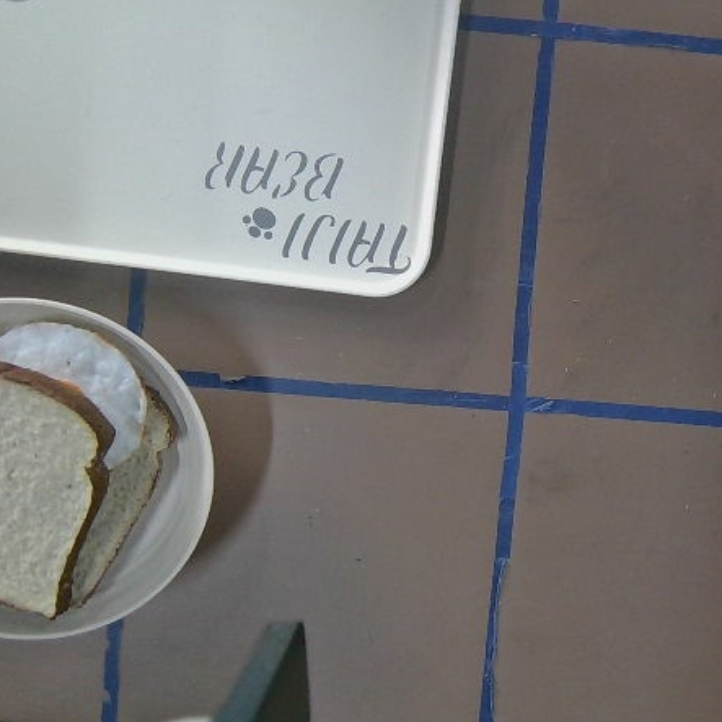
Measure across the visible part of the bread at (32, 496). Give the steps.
Physical size ≈ 13.6 cm
Endpoints: (32, 372), (32, 610)
Size in pixels = 610 - 372 = 238 px
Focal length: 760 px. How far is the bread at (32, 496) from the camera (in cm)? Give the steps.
Depth = focal length * physical size / size in pixels = 760 * 13.6 / 238 = 43.4 cm
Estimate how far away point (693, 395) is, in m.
0.493
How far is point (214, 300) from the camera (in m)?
0.478
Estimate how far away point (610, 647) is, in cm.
49.9
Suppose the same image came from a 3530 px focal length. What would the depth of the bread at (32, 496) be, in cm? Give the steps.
Depth = focal length * physical size / size in pixels = 3530 * 13.6 / 238 = 201.7 cm
